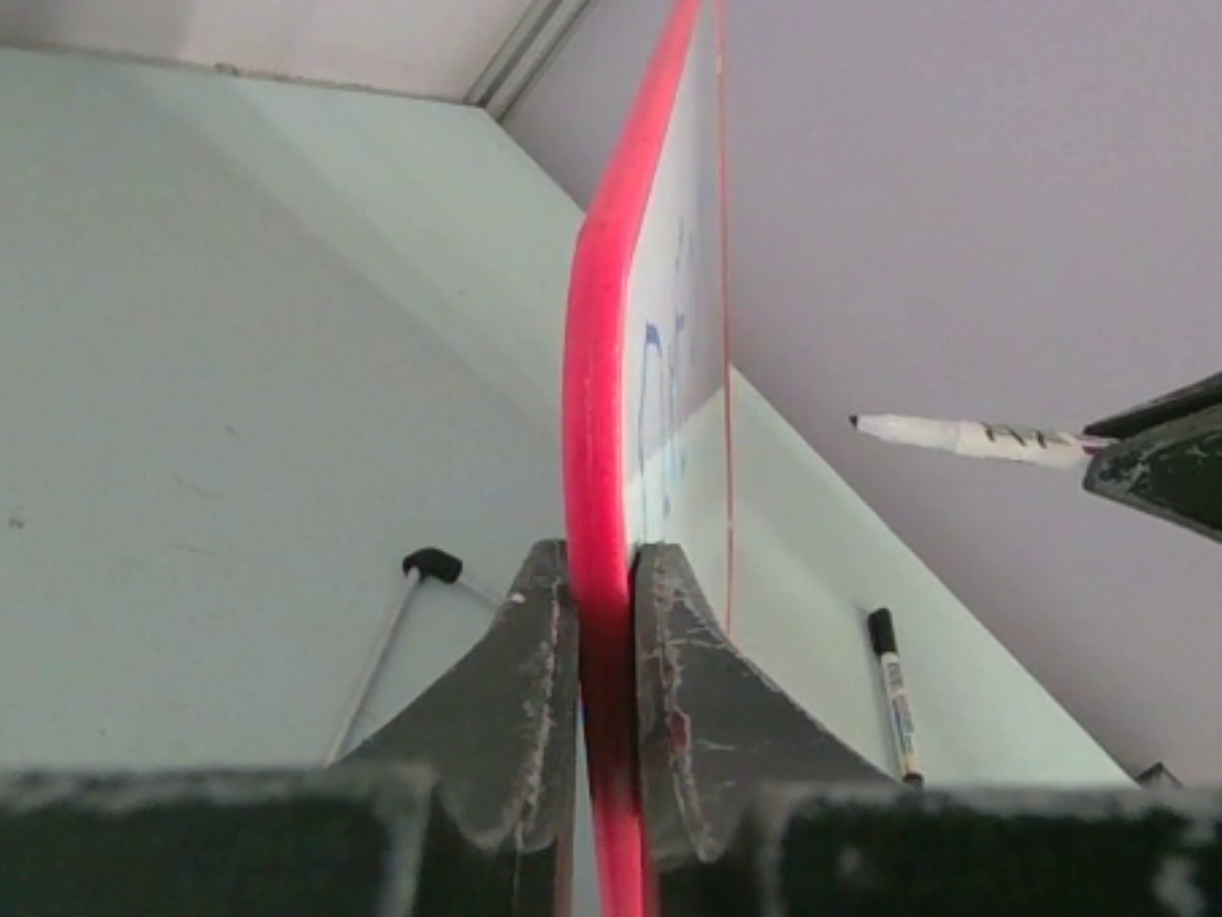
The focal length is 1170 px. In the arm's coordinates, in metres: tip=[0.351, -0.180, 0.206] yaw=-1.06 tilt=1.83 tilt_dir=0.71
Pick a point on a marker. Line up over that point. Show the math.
Marker: at (1031, 447)
Going straight down, the gripper lands: below the picture
Gap right in the picture ≈ 0.144 m
Gap up in the picture ≈ 0.165 m
Picture right, in the arm's axes = (cos(yaw), sin(yaw)) = (cos(-1.06), sin(-1.06)) = (0.489, -0.872)
Picture up, in the arm's axes = (-sin(yaw), cos(yaw)) = (0.872, 0.489)
Move = gap right · picture right + gap up · picture up = 0.144 · (0.489, -0.872) + 0.165 · (0.872, 0.489) = (0.214, -0.045) m
Goal = tip + move = (0.351, -0.180) + (0.214, -0.045) = (0.565, -0.225) m
Distance to move = √(0.214² + (-0.045)²) = 0.219 m
Already lined up (within 0.02 m)? 0.219 ≥ 0.02, so no
